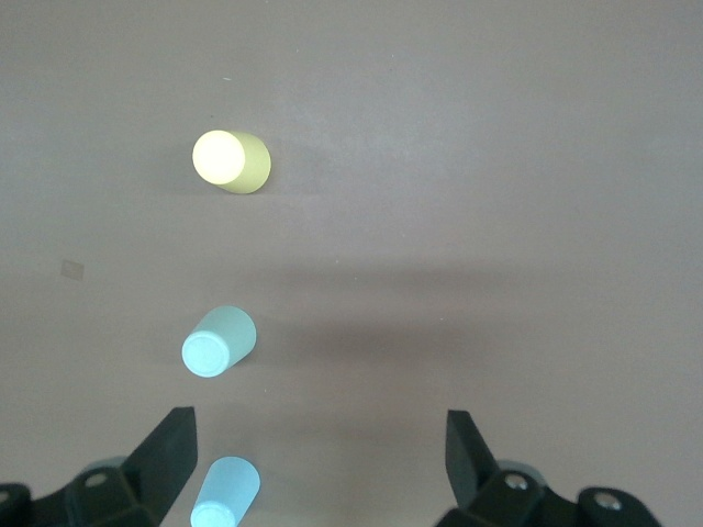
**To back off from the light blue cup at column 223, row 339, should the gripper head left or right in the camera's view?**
right

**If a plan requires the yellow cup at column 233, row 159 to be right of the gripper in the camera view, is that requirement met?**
no

